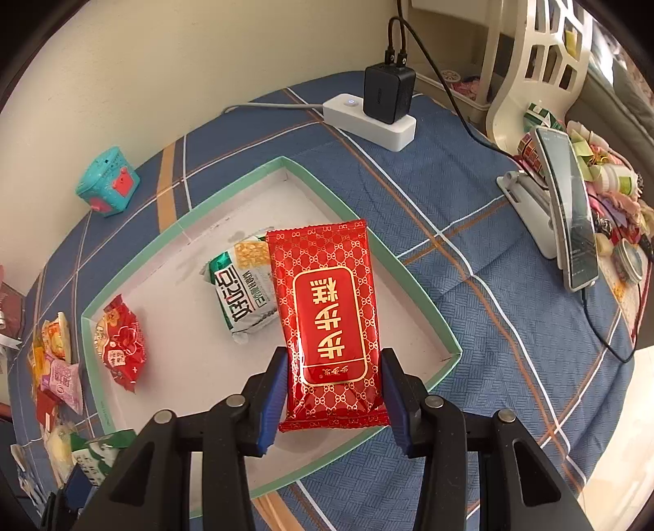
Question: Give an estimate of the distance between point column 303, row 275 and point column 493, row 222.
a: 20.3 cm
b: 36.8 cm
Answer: a

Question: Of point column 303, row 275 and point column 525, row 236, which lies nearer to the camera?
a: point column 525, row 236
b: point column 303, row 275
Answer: b

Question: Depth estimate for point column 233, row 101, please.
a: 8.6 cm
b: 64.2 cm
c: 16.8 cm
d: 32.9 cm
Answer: d

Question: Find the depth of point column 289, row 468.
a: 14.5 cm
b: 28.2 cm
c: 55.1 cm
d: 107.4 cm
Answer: a

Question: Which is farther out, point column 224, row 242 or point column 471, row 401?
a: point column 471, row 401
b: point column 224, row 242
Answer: b

